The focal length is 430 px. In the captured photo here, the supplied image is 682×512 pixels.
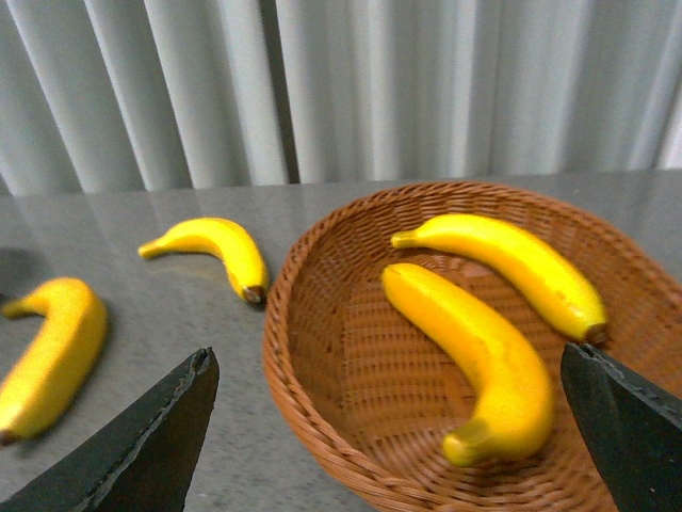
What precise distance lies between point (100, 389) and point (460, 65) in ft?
1.76

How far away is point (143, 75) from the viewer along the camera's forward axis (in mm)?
608

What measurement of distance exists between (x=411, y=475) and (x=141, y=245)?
16.60 inches

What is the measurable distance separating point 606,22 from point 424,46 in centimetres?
22.1

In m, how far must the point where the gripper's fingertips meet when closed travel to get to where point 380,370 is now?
0.19

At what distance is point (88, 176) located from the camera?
0.67 m

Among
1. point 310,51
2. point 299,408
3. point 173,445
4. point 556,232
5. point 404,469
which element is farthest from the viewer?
point 310,51

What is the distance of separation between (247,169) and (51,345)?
0.45 meters

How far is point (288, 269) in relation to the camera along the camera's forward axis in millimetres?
301

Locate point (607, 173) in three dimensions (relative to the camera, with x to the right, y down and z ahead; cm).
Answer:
(37.5, -12.3, 59.1)

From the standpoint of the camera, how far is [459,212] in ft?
1.35

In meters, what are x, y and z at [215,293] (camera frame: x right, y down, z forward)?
(-0.121, 0.031, 0.407)

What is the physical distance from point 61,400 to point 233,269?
165mm

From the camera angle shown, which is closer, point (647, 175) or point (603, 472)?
point (603, 472)

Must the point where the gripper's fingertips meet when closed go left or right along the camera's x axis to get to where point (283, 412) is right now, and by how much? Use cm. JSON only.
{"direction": "left", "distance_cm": 3.5}

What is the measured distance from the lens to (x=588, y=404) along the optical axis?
8.9cm

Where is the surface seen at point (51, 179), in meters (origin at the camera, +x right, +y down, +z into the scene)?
(-0.482, -0.135, 0.699)

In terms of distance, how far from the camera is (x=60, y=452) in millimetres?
270

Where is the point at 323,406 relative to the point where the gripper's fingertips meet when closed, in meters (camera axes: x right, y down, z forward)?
(-0.018, 0.060, 0.141)

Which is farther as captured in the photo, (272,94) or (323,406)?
(272,94)

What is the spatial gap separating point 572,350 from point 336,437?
11.4 cm

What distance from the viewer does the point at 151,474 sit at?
0.248ft

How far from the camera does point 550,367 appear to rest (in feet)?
0.90

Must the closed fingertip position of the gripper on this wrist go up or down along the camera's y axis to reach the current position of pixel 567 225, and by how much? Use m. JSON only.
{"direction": "up", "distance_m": 0.052}

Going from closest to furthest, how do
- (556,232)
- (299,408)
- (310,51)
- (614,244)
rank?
(299,408) → (614,244) → (556,232) → (310,51)

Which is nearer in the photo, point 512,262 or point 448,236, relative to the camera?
point 512,262

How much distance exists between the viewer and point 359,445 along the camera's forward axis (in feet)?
0.77
